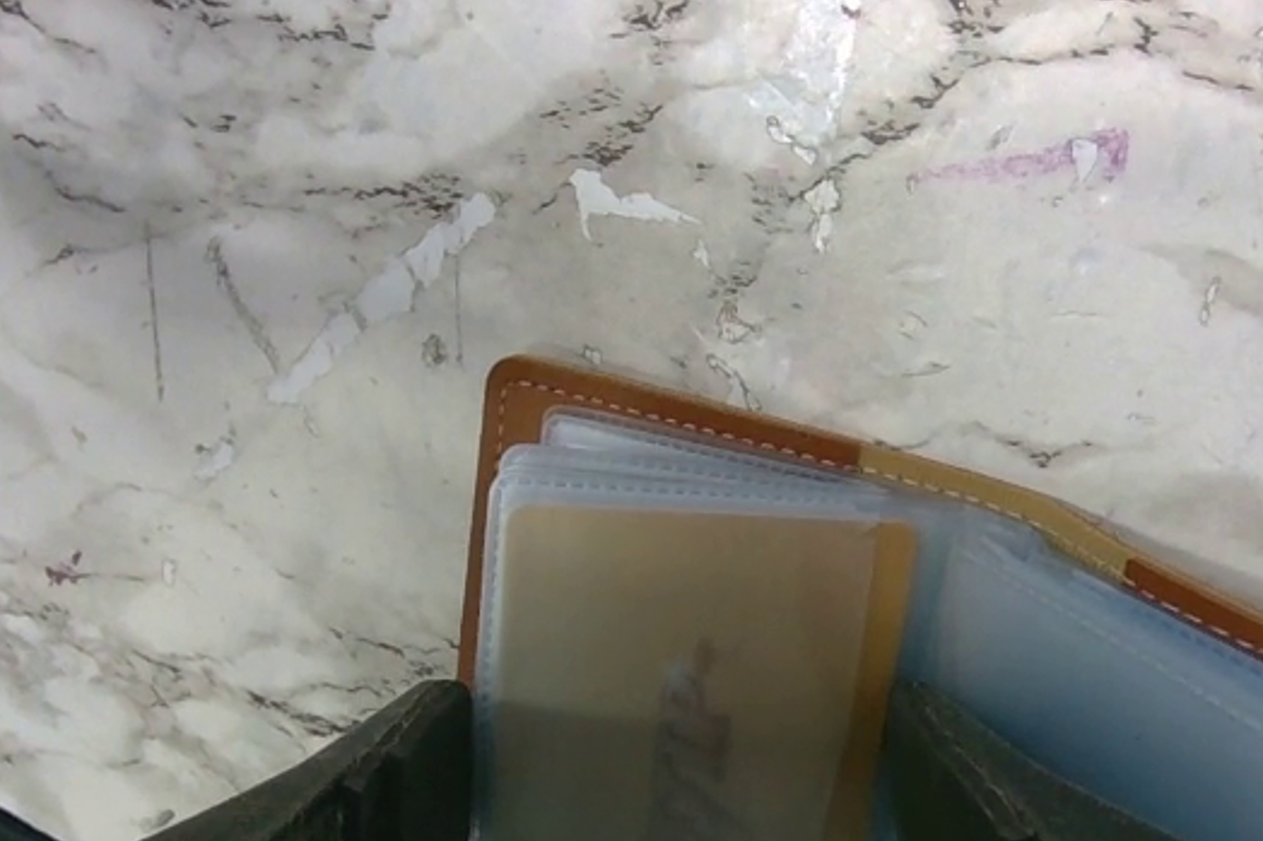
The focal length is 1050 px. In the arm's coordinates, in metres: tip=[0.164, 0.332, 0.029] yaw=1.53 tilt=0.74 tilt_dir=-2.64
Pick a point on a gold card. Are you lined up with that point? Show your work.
Gold card: at (692, 639)
Where the gripper would land if lowered straight down: (680, 705)
Error right in the picture ≈ 0.005 m
Error up in the picture ≈ 0.012 m
Picture right, in the arm's axes = (cos(yaw), sin(yaw)) = (cos(1.53), sin(1.53)) = (0.041, 0.999)
Picture up, in the arm's axes = (-sin(yaw), cos(yaw)) = (-0.999, 0.041)
Move = error right × picture right + error up × picture up = 0.005 × (0.041, 0.999) + 0.012 × (-0.999, 0.041) = (-0.012, 0.005) m
Goal = tip + move = (0.164, 0.332) + (-0.012, 0.005) = (0.152, 0.337) m
Length of the move = √((-0.012)² + 0.005²) = 0.013 m
Lined up (within 0.02 m)? 0.013 < 0.02, so yes
